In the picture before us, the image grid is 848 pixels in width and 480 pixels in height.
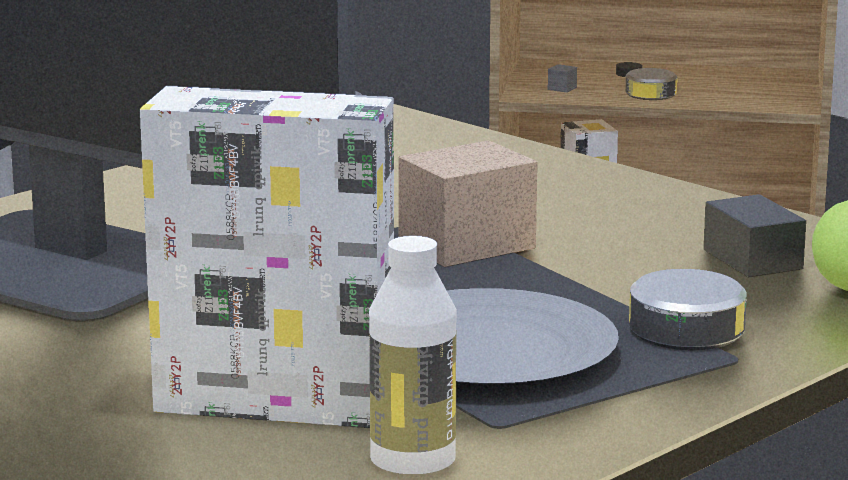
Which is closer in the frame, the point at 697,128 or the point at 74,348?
the point at 74,348

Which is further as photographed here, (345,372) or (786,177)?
(786,177)

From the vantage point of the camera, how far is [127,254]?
67.94 inches

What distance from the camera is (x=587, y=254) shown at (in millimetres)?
1755

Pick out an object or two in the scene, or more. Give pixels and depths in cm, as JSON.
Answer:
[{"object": "bottle", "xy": [412, 363], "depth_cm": 133.4}]

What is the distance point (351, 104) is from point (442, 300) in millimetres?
148

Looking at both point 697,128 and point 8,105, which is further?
point 697,128

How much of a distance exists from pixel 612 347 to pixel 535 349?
0.06m

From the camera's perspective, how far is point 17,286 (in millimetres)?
1655

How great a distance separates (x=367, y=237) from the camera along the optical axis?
138.2 cm

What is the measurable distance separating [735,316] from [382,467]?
32.6 cm

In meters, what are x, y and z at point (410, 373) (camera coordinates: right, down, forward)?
(-0.008, 0.083, 1.336)

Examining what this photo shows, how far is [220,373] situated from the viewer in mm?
1432

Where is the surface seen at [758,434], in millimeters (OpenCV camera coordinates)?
(228, 133, 1467)

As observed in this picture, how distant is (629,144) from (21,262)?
2.23 metres

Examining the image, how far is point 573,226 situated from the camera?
182.3 cm

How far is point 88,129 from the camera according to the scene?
1.66m

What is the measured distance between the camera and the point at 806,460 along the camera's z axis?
2890 mm
